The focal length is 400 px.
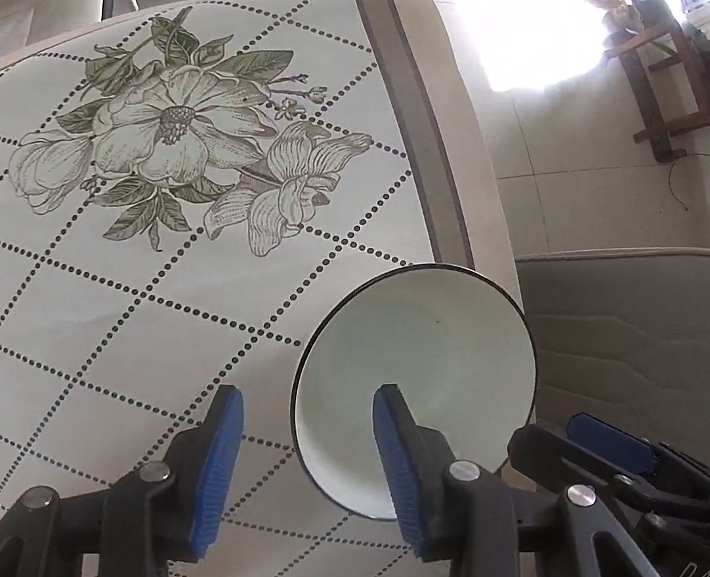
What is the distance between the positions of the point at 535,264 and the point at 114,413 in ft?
1.39

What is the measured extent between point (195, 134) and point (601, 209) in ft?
4.52

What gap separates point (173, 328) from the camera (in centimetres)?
18.6

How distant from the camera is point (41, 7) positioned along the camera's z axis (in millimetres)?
373

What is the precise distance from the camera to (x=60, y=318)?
16.8 centimetres

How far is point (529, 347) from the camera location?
17.1cm

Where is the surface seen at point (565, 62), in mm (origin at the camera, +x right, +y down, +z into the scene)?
(793, -807, 1145)

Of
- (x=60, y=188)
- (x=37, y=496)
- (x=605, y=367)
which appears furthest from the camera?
(x=605, y=367)

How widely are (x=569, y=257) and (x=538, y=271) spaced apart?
0.155 ft

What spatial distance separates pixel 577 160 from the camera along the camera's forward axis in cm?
114.5

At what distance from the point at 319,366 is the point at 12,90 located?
0.25 metres

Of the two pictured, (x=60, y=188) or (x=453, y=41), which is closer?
(x=60, y=188)

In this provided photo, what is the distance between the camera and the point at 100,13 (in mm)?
402

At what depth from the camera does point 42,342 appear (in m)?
0.17

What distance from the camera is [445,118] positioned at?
0.22m

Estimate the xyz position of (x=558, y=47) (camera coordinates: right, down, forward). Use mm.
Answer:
(773, -863, 1137)

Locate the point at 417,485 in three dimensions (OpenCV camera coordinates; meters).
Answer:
(0.014, 0.042, 0.078)

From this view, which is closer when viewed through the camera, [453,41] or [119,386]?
[119,386]

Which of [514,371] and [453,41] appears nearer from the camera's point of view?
[514,371]

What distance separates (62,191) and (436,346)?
0.22m

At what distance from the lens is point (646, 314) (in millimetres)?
321

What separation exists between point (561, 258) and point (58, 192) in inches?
17.50

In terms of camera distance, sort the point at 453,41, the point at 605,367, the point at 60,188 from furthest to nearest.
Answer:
the point at 453,41 → the point at 605,367 → the point at 60,188
